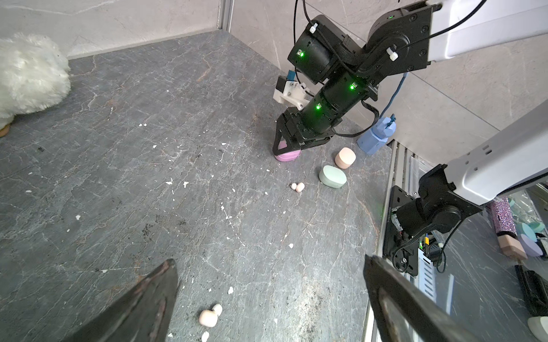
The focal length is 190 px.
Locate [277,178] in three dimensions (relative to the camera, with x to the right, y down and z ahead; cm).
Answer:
(0.7, 3.3, 39.6)

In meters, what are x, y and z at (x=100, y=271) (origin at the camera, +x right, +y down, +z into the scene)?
(-0.208, 0.123, 0.229)

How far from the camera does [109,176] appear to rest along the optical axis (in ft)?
0.955

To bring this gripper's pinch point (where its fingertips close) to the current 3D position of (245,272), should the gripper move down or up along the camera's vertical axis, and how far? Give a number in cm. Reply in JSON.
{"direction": "down", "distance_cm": 10.0}

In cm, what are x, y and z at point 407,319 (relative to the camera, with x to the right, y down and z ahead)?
(5.1, 5.7, 7.4)

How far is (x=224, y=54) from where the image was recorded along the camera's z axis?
59.8cm

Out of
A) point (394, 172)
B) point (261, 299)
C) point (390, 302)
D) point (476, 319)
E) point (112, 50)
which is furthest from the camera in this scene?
point (394, 172)

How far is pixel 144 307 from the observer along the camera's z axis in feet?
0.208

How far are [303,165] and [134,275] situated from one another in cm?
34.2

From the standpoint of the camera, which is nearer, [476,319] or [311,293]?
[311,293]

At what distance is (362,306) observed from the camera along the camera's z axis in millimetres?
308

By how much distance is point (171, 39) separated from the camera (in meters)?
0.547

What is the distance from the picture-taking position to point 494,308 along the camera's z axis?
0.393m

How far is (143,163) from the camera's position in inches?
12.56

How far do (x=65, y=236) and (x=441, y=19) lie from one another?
0.493 meters

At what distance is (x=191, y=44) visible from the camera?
566mm

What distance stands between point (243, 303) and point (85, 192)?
0.264 metres

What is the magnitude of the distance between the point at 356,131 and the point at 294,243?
420 mm

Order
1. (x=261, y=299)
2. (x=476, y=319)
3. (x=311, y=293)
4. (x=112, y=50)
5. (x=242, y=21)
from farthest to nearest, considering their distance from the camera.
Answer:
1. (x=242, y=21)
2. (x=112, y=50)
3. (x=476, y=319)
4. (x=311, y=293)
5. (x=261, y=299)

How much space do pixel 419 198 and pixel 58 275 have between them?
1.872 ft

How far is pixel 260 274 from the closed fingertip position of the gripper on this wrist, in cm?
21.9

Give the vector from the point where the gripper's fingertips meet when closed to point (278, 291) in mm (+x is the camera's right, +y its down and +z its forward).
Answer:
(7, 127, 187)

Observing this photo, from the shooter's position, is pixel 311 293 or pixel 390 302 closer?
pixel 390 302

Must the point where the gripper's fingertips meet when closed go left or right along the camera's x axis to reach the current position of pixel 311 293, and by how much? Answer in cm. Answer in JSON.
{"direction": "right", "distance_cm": 5.9}

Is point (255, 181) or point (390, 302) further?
point (255, 181)

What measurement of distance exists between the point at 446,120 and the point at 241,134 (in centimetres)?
59.3

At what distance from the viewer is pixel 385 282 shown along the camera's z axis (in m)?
0.085
